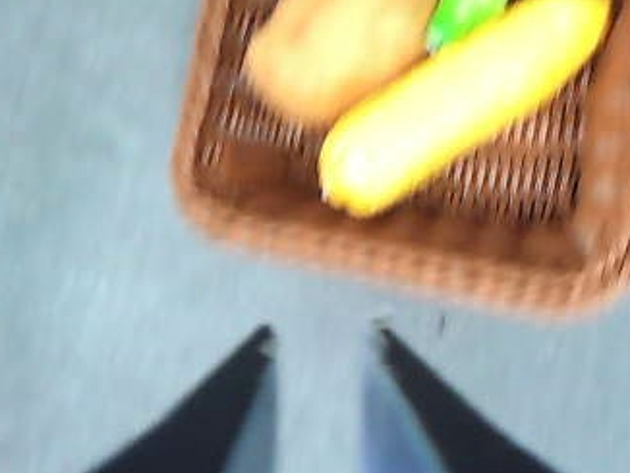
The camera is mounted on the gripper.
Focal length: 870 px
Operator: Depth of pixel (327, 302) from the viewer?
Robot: ~40.0 centimeters.
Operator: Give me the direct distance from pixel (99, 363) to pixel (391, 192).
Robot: ~18.3 centimeters.
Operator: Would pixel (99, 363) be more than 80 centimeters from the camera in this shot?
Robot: No.
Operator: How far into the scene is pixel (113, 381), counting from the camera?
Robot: ~43.5 centimeters.
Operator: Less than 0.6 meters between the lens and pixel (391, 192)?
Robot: Yes.
